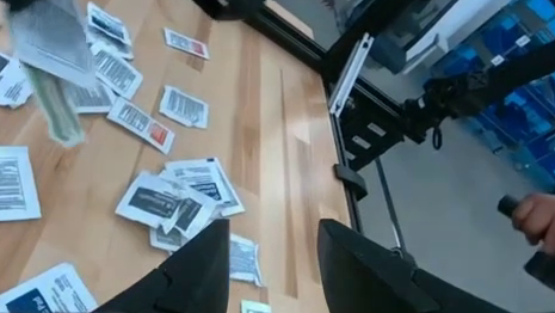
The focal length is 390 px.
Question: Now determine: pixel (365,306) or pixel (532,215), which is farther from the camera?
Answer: Pixel (532,215)

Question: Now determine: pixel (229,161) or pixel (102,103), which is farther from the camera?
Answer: Pixel (229,161)

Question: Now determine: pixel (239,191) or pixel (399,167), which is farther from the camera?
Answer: Pixel (399,167)

